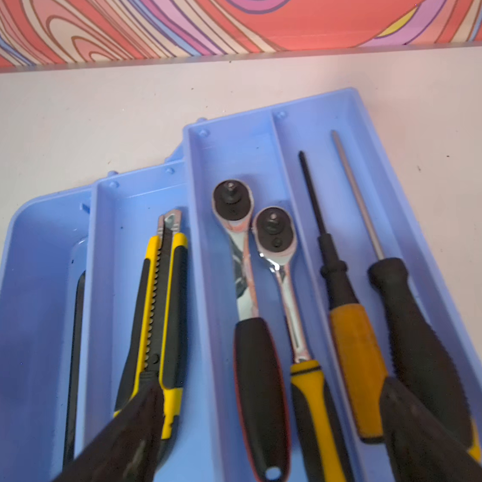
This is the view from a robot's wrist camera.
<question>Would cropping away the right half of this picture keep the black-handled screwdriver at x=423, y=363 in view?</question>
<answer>no</answer>
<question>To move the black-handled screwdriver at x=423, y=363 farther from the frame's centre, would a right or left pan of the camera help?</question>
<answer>left</answer>
